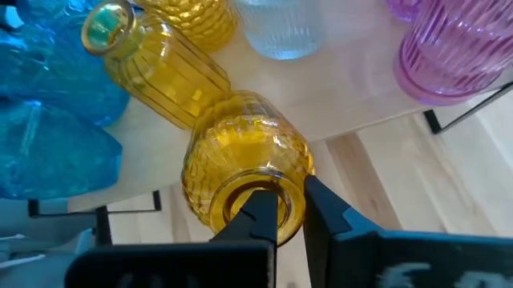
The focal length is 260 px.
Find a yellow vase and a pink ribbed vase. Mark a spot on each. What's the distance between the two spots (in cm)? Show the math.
Yellow vase: pixel (157, 65), depth ≈ 16.6 cm
Pink ribbed vase: pixel (454, 56), depth ≈ 13.9 cm
Offset in the image plane ≈ 17.1 cm
Depth offset = 16.6 - 13.9 = 2.7 cm
Straight-line distance = sqrt(offset in the image plane^2 + depth offset^2) = sqrt(17.1^2 + 2.7^2) = 17.3 cm
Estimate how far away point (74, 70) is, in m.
0.21
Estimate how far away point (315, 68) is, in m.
0.23
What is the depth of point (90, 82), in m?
0.23
